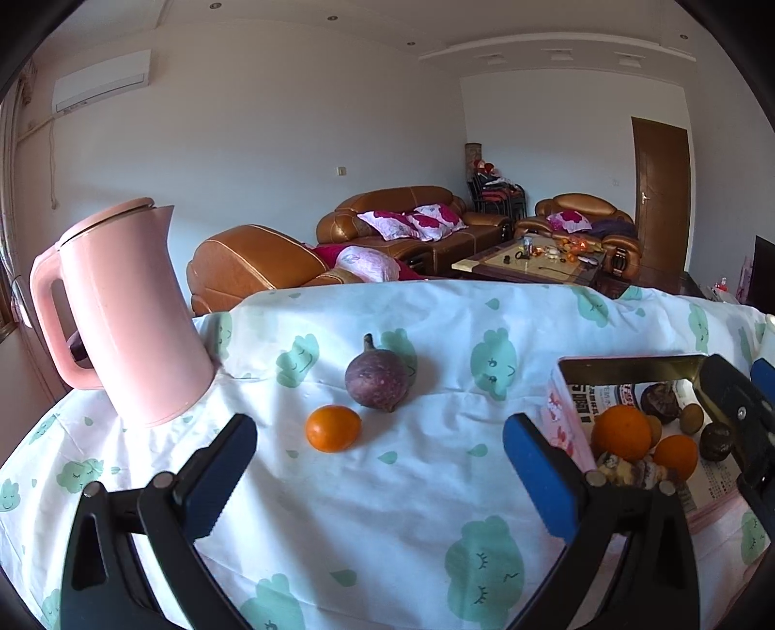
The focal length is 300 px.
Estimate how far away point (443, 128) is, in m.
3.362
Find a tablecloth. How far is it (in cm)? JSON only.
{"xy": [369, 524], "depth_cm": 14.8}
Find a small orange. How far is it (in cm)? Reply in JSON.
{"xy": [333, 428], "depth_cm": 19.4}
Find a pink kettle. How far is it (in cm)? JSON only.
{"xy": [128, 310], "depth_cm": 19.7}
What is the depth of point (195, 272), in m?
1.469
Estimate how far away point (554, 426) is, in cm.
17.4
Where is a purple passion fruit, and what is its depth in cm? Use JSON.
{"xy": [376, 380], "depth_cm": 21.8}
